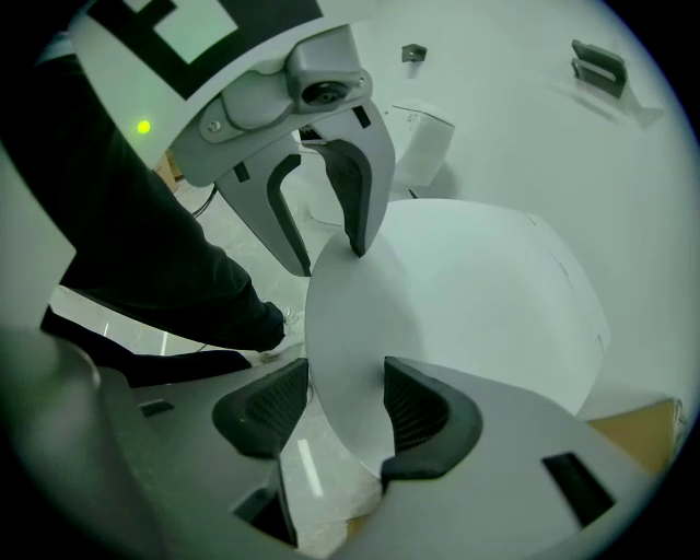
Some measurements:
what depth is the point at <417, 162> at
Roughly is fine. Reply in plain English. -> In this image, the depth of the point at <417, 162> is roughly 58 centimetres.
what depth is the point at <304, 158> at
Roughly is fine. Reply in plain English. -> In this image, the depth of the point at <304, 158> is roughly 56 centimetres.
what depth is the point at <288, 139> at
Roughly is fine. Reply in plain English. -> In this image, the depth of the point at <288, 139> is roughly 7 centimetres.
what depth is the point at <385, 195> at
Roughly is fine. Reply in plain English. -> In this image, the depth of the point at <385, 195> is roughly 11 centimetres.
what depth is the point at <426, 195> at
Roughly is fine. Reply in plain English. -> In this image, the depth of the point at <426, 195> is roughly 96 centimetres.
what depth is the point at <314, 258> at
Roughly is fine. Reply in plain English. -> In this image, the depth of the point at <314, 258> is roughly 73 centimetres.
